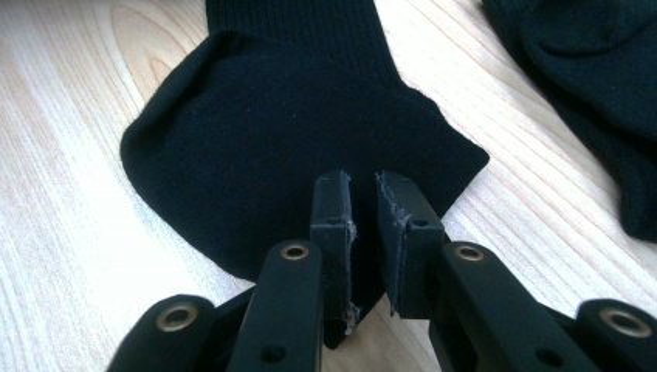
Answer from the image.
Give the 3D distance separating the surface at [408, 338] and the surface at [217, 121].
0.089 meters.
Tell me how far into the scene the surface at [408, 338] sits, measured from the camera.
0.101 meters.
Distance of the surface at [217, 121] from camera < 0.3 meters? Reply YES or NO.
YES.
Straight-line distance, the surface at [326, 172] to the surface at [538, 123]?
0.091 meters.
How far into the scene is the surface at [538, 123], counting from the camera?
0.131 meters.
